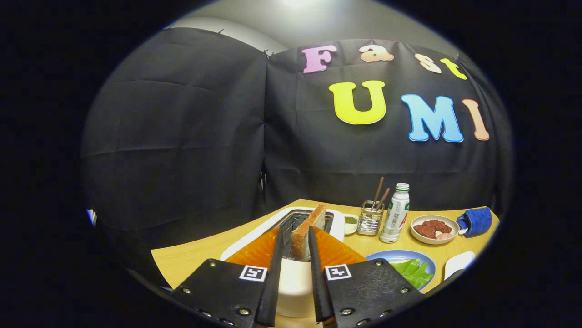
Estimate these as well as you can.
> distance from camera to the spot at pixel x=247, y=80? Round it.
~73 cm
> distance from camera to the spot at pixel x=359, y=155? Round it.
~67 cm
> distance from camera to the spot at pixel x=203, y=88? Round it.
~51 cm
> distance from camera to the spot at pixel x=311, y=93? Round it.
~76 cm
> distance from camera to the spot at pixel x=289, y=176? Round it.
~86 cm
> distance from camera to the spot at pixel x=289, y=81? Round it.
~81 cm
